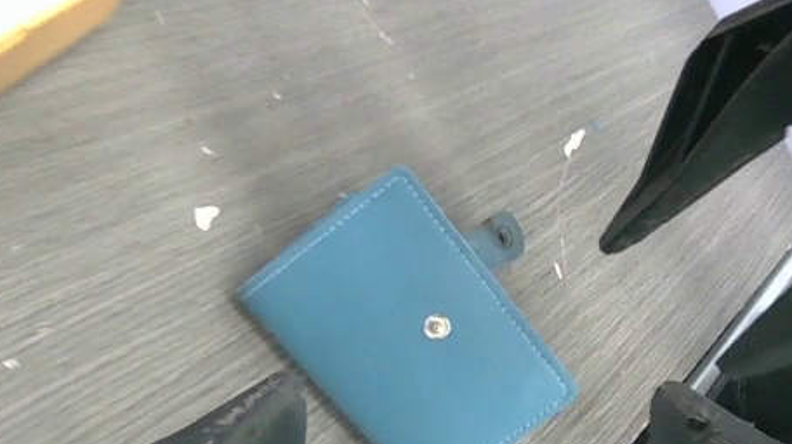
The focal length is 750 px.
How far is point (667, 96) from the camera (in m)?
0.53
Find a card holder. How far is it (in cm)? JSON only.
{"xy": [409, 330], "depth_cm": 25.6}
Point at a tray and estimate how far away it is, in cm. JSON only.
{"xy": [13, 51], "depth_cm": 21.4}
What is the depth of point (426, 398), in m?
0.27
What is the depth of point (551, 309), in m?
0.38
